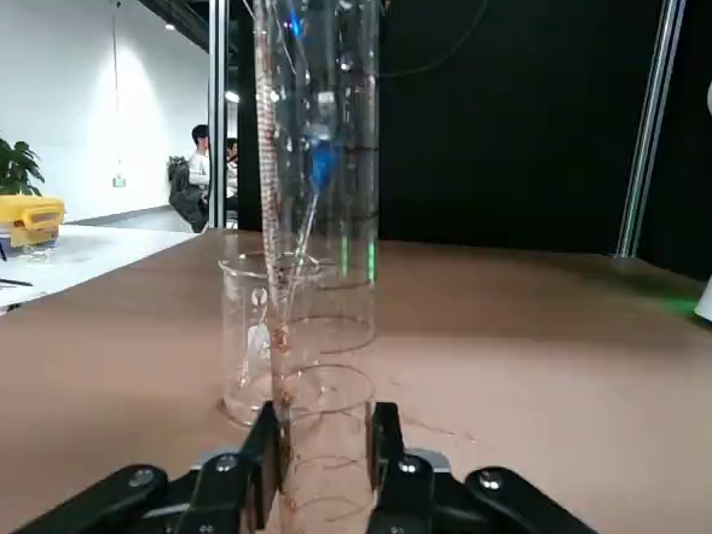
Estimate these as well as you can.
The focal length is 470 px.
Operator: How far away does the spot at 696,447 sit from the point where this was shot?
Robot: 36.0 centimeters.
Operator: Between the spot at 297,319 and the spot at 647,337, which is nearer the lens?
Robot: The spot at 297,319.
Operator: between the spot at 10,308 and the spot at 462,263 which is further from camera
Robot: The spot at 462,263.
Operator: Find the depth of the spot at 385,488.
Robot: 9.9 centimeters.
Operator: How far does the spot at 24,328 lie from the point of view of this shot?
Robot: 51.4 centimeters.
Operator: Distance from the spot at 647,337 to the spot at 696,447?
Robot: 28.7 centimeters.
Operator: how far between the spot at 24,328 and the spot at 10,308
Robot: 9.0 centimeters.
